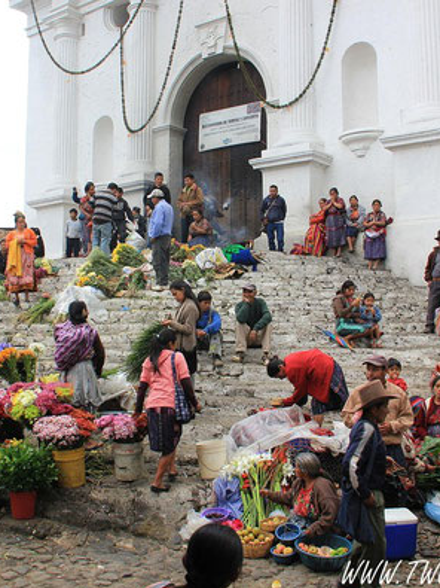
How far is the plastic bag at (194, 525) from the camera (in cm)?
575.4
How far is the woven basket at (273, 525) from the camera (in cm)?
563.7
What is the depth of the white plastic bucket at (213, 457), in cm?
648.0
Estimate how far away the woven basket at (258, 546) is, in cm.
531.2
